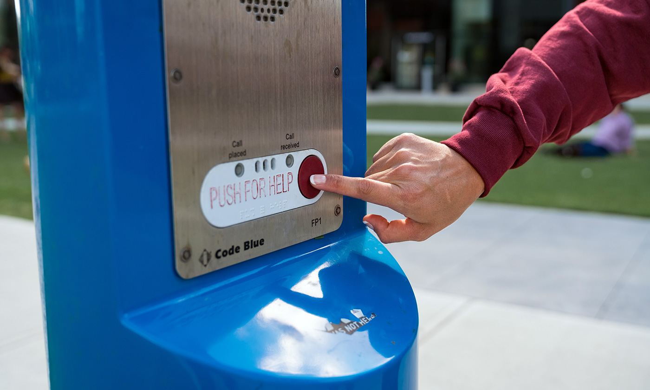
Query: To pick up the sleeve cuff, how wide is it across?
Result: 8.0 centimeters
